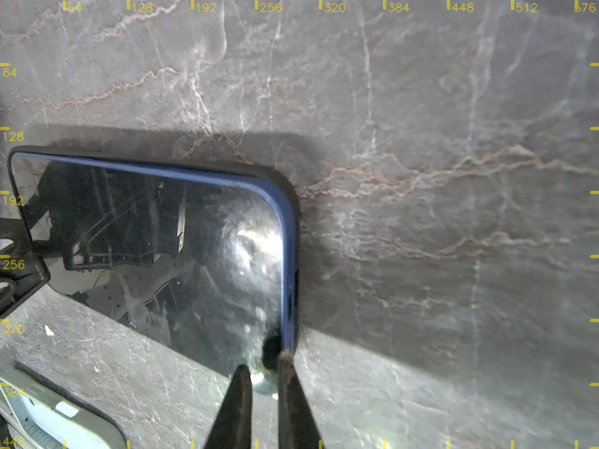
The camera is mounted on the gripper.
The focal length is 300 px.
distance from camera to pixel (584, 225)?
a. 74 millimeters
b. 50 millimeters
a.
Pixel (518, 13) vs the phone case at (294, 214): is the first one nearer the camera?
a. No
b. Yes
b.
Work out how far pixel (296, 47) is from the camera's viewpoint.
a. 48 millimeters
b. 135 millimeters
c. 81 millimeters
c.
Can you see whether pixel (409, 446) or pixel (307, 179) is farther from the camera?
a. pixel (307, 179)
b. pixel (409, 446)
b.
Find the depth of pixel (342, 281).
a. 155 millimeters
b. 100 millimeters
b.
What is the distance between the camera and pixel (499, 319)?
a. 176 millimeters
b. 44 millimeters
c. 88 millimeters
c.
